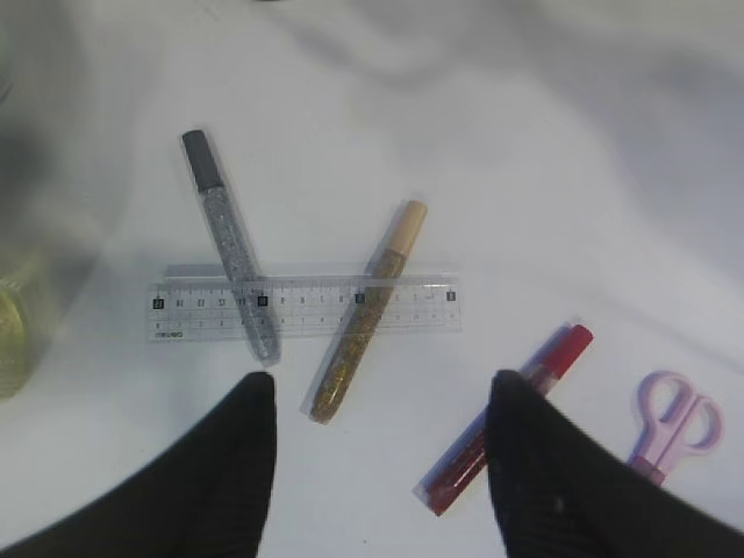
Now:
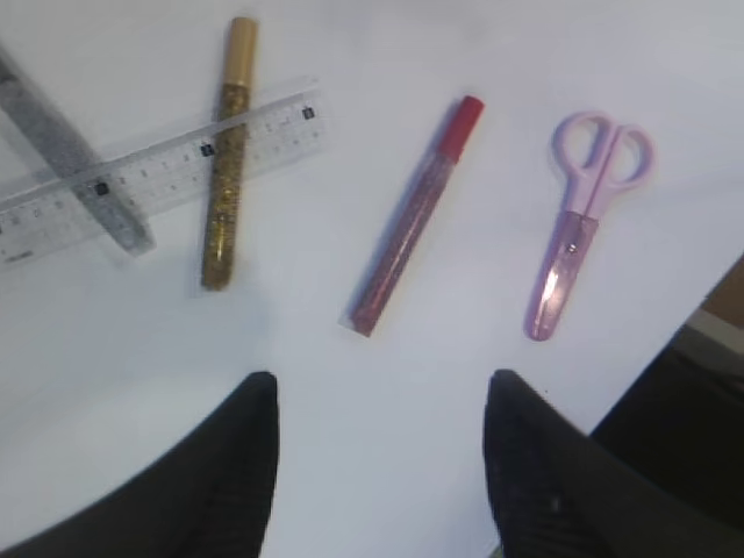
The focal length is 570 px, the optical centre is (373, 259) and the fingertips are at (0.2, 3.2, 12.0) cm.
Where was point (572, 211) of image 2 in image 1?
[645, 459]
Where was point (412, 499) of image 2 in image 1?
out of view
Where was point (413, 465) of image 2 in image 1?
out of view
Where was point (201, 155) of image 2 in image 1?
[353, 300]
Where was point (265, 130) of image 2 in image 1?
[412, 298]
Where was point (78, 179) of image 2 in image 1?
[246, 286]
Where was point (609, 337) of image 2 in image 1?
out of view
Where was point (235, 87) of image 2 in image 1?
[396, 254]
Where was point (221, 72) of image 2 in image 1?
[386, 237]
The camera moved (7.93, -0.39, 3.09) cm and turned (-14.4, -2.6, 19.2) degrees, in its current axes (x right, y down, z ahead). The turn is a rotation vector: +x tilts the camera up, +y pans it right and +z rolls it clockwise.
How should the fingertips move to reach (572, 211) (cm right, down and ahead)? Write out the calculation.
Same point in image 1: (645, 459)
Lens distortion: small
Without the rotation = (645, 459) rotated by (14.4, 2.6, -19.2) degrees = (694, 212)
Parallax in x = 694 - 572 = 122 px
Pixels from centre = 694 - 373 = 321 px
Depth = (focal length · move right - pixels from centre · move ahead) / parallax = (570 · 7.93 - 321 · 3.09) / 122 = (4520.1 - 991.89) / 122 = 3528.21 / 122 = 28.9 cm
Right of the camera = (x - centre x) · depth / focal length = (572 - 373) · 28.9 / 570 = 10.1 cm
Down from the camera = (y - centre y) · depth / focal length = (211 - 259) · 28.9 / 570 = -2.4 cm
Offset = (right, down, depth) - fingertips = (10.1, -2.4, 28.9) - (0.2, 3.2, 12.0) = (9.9, -5.6, 16.9) cm
Would the fingertips close on that exact spot? no
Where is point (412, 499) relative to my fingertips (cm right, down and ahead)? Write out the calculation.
Same point in image 1: out of view, so can't triangulate
Depth by eye ≈ 29.9 cm
Right of the camera = (x - centre x) · depth / focal length = (412 - 373) · 29.9 / 570 = 2.0 cm
Down from the camera = (y - centre y) · depth / focal length = (499 - 259) · 29.9 / 570 = 12.6 cm
Offset = (right, down, depth) - fingertips = (2.0, 12.6, 29.9) - (0.2, 3.2, 12.0) = (1.8, 9.4, 17.9) cm
Would the fingertips close on that exact spot? no
